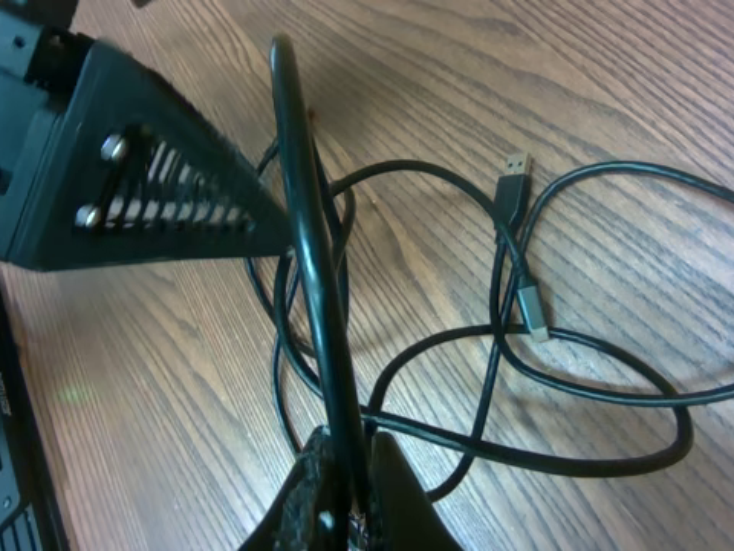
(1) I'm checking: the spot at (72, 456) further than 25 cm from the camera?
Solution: Yes.
